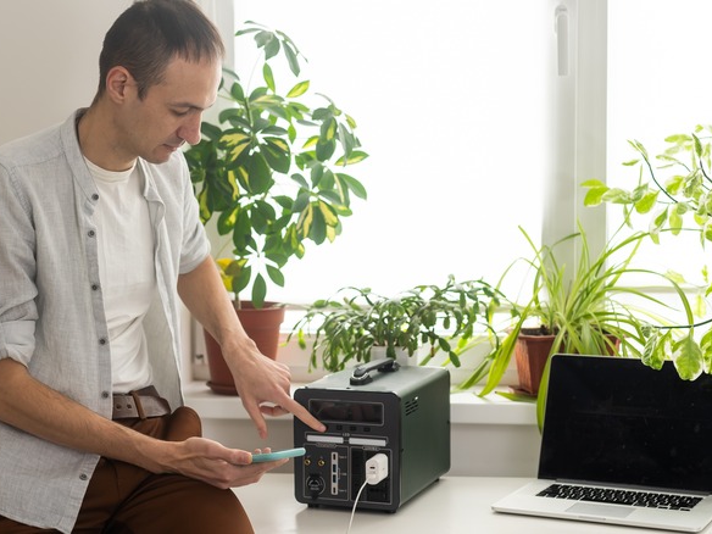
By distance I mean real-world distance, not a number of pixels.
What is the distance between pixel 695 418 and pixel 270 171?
1033mm

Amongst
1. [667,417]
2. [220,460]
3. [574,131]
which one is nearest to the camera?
[220,460]

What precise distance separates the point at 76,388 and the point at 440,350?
103 centimetres

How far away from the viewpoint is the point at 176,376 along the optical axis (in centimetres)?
202

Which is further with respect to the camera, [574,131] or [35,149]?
[574,131]

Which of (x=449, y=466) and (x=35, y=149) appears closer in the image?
(x=35, y=149)

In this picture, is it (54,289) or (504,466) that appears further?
(504,466)

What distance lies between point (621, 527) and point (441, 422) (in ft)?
1.50

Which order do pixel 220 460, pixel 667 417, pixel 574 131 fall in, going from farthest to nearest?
pixel 574 131 > pixel 667 417 > pixel 220 460

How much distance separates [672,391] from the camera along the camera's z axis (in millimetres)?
2095

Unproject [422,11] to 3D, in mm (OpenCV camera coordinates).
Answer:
(160, -614, 2539)

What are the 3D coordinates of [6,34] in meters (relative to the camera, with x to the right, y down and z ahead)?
(-0.71, -0.47, 2.16)

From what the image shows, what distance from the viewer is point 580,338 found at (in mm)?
2334

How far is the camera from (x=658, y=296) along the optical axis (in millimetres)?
2517

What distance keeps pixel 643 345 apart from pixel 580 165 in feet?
1.51

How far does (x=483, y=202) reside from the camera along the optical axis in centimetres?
257

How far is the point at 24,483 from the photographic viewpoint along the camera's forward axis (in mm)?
1729

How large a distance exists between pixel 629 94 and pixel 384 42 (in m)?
0.60

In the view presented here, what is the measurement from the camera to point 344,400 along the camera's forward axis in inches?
79.4

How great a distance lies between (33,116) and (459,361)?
1.05 meters

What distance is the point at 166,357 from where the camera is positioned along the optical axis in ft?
6.61

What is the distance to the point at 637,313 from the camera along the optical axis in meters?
2.54

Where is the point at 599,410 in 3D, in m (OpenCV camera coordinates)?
(0.50, 0.29, 2.15)
